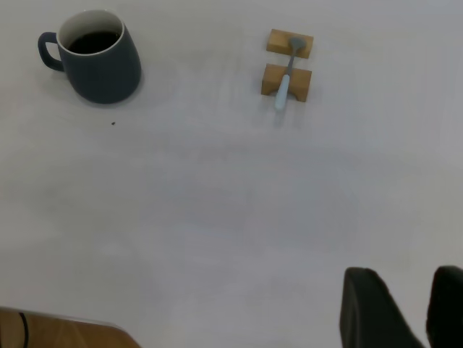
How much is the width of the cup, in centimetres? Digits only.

9.1

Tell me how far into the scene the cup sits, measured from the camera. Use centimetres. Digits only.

52.1

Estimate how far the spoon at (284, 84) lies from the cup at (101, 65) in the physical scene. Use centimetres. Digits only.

22.1

